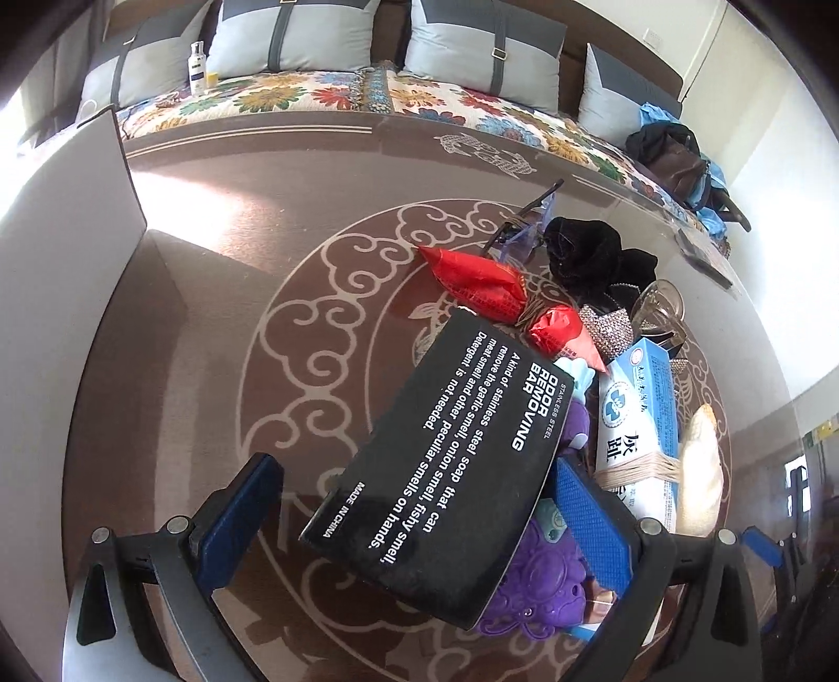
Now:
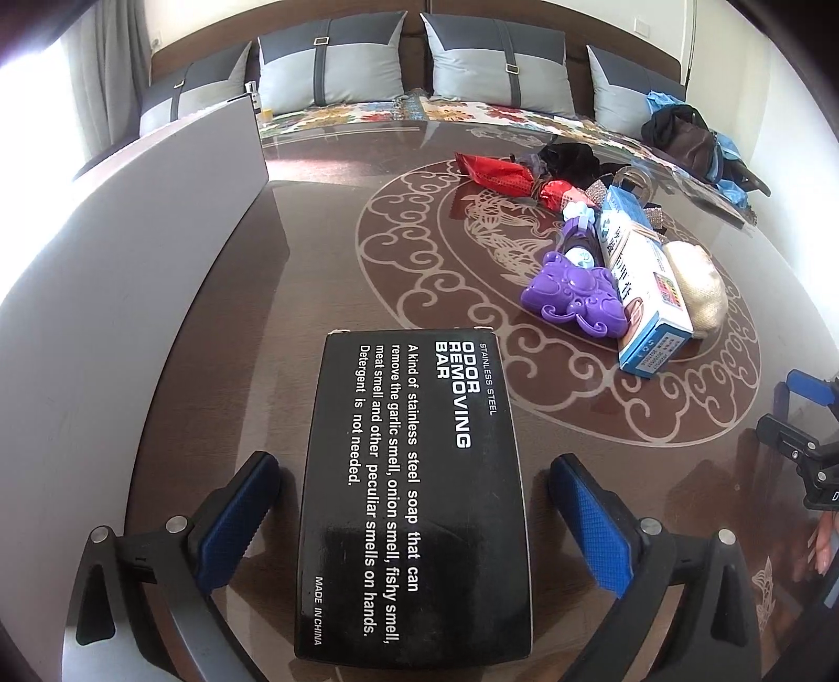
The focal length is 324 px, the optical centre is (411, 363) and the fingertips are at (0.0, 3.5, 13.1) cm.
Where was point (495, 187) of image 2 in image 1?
[464, 302]
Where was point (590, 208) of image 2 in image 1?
[595, 370]
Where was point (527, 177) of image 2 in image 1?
[518, 295]
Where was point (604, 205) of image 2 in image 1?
[621, 361]
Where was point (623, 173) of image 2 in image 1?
[652, 299]
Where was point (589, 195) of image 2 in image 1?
[600, 331]
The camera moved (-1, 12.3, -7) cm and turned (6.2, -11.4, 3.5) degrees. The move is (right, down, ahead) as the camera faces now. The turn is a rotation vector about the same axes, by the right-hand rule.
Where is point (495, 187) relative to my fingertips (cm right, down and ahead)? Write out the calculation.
Same point in image 1: (464, 302)
Lens distortion: too large to triangulate
Depth by eye ≈ 23.7 cm
Right of the camera ≈ 7.1 cm
Down from the camera ≈ -14.9 cm
Offset = (right, down, depth) - fingertips = (7.1, -14.9, 23.7) - (0.0, 3.5, 13.1) = (7.1, -18.4, 10.6) cm
If I closed now, would that point be between the fingertips? no
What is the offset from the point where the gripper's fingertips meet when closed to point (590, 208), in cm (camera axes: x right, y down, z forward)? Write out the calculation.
Same point in image 1: (595, 370)
Lens distortion: too large to triangulate
Depth by eye ≈ 18.7 cm
Right of the camera ≈ 12.9 cm
Down from the camera ≈ -11.2 cm
Offset = (right, down, depth) - fingertips = (12.9, -11.2, 18.7) - (0.0, 3.5, 13.1) = (12.9, -14.7, 5.6) cm
If I closed now, would that point be between the fingertips? no
